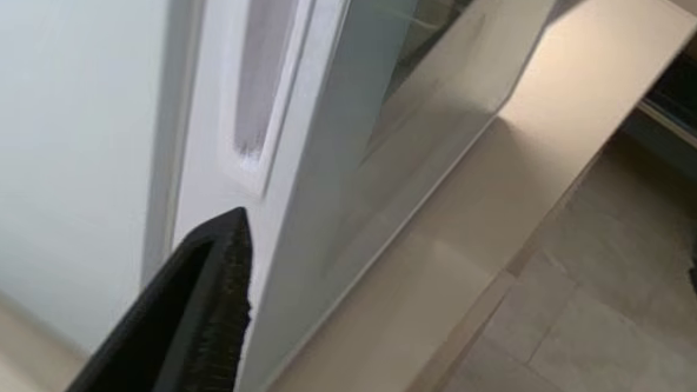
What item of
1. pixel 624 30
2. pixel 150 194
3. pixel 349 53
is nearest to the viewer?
pixel 349 53

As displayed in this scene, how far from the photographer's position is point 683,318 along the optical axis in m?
1.882

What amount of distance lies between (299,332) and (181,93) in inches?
6.55

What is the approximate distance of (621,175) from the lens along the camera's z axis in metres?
2.156

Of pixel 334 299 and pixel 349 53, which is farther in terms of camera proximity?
pixel 334 299

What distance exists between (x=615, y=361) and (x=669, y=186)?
0.696 m

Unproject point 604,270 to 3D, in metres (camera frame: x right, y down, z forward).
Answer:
(0.654, 0.190, 1.904)

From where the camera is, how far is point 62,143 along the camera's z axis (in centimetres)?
29.1

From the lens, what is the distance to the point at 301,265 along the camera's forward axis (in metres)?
0.310

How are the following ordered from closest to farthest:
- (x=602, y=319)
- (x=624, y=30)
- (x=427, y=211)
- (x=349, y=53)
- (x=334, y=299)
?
(x=349, y=53)
(x=334, y=299)
(x=427, y=211)
(x=624, y=30)
(x=602, y=319)

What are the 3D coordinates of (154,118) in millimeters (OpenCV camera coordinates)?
(-63, -25, 258)

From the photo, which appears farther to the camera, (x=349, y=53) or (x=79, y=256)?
(x=79, y=256)

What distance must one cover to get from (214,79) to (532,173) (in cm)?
40.0

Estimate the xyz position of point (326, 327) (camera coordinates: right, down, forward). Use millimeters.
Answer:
(-12, 75, 432)

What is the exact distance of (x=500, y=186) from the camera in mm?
567

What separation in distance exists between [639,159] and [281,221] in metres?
2.150

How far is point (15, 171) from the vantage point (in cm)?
31.8

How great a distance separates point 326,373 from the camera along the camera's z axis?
41.0 centimetres

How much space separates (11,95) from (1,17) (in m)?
0.033

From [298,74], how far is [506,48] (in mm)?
286

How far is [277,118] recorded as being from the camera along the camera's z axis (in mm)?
228

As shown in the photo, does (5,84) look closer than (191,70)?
No

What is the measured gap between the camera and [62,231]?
0.325 metres
